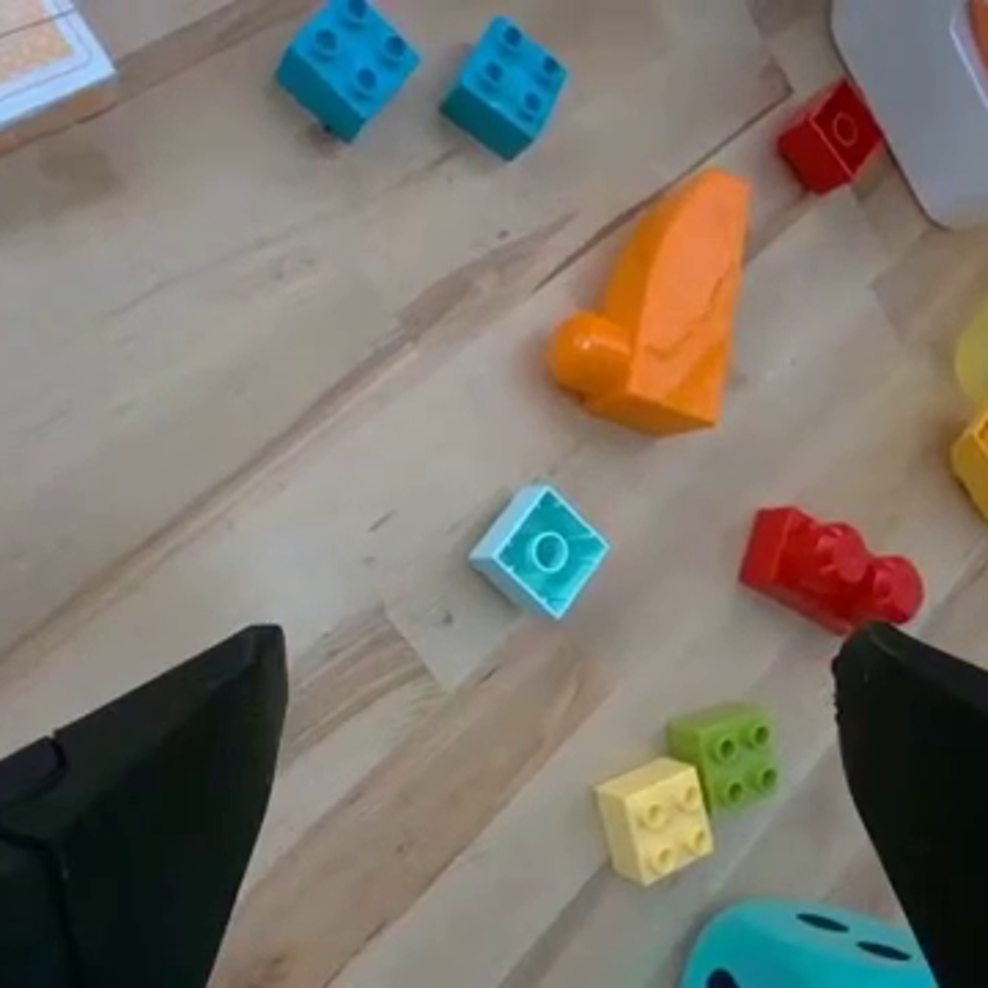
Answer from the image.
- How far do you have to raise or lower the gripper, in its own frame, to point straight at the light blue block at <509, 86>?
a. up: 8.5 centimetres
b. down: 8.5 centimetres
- a
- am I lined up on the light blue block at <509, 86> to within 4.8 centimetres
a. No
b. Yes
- a
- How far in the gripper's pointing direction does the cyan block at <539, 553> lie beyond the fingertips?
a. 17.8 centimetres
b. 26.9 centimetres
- a
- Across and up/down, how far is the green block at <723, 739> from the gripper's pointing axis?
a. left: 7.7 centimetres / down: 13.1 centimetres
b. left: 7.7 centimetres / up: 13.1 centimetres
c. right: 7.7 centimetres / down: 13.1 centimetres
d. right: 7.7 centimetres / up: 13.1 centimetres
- c
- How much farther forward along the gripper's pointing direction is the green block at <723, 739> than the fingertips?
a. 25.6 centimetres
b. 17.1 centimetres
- b
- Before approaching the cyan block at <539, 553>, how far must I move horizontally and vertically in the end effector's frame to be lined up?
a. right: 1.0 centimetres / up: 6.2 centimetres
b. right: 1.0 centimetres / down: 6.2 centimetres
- b
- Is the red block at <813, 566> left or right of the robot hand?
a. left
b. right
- b
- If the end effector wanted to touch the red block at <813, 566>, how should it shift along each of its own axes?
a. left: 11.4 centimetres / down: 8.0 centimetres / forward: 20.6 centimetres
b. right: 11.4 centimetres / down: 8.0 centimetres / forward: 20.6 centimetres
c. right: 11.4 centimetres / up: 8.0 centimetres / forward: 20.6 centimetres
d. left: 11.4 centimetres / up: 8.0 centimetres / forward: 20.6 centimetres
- b
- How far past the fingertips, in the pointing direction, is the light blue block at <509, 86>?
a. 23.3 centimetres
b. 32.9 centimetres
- a
